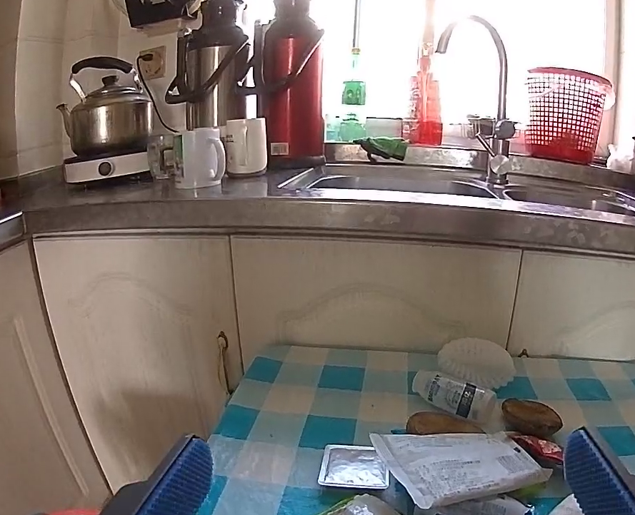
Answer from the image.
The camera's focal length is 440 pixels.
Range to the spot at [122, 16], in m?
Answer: Close to 1.044 m.
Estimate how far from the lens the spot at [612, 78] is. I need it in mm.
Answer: 965 mm from the camera.
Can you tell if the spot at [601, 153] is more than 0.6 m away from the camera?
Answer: yes
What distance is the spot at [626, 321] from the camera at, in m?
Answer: Depth: 0.535 m.
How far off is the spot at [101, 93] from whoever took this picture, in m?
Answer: It's 0.845 m away.
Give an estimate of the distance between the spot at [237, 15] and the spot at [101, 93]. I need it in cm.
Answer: Just about 34.8 cm.
